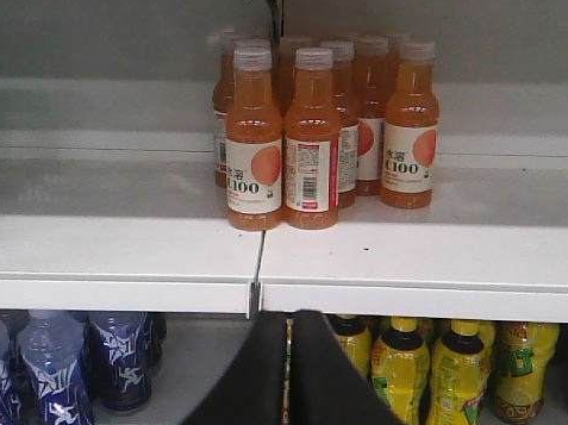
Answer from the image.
**Estimate the distance that separates the point at 404,251 and the point at 344,333. Measure in centimetres. Number only.**
14.1

**Distance of the point at 357,61 relative to the point at 255,295? Measure in centimetres. Number only.**
31.3

**How much distance separates the camera from the point at 357,61? Measure in centimetres. Number only.**
70.1

